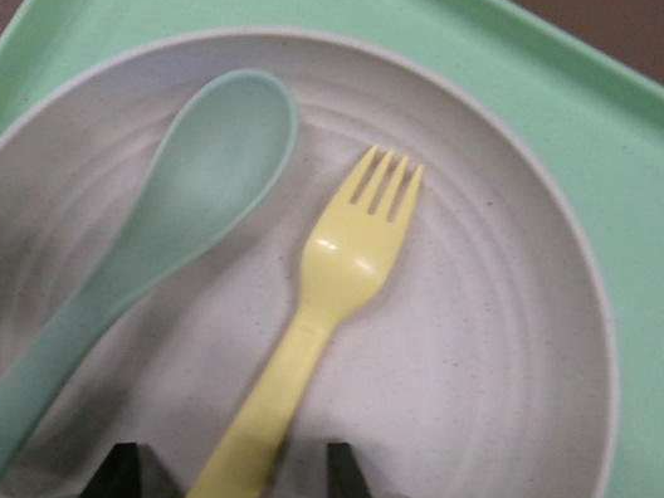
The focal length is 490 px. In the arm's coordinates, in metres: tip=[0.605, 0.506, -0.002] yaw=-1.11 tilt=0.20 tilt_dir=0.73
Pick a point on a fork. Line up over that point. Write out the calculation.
Fork: pixel (298, 362)
Spot straight below the gripper: (232, 465)
Error right in the picture ≈ 0.023 m
Error up in the picture ≈ 0.035 m
Picture right, in the arm's axes = (cos(yaw), sin(yaw)) = (cos(-1.11), sin(-1.11)) = (0.445, -0.896)
Picture up, in the arm's axes = (-sin(yaw), cos(yaw)) = (0.896, 0.445)
Move = error right * picture right + error up * picture up = 0.023 * (0.445, -0.896) + 0.035 * (0.896, 0.445) = (0.042, -0.005) m
Goal = tip + move = (0.605, 0.506) + (0.042, -0.005) = (0.647, 0.501) m
Length of the move = sqrt(0.042^2 + (-0.005)^2) = 0.042 m
Lined up before the move (within 0.02 m)? 0.042 >= 0.02, so no
